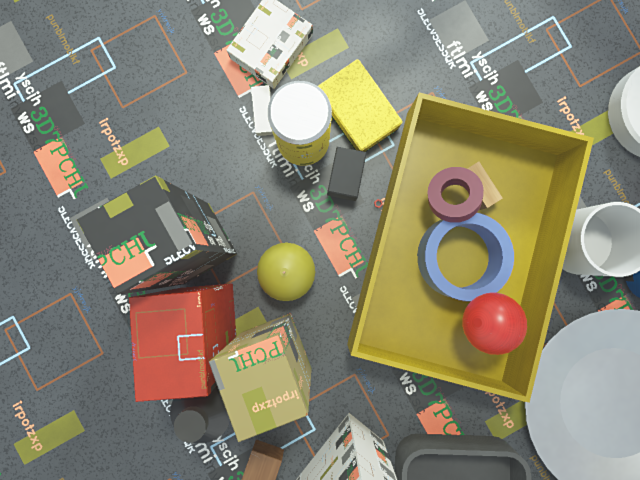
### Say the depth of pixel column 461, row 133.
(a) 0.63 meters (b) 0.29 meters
a

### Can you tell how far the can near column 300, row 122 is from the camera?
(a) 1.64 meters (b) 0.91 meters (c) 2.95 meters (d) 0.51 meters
d

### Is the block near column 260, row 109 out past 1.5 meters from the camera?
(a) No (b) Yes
a

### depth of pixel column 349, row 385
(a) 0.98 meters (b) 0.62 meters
b

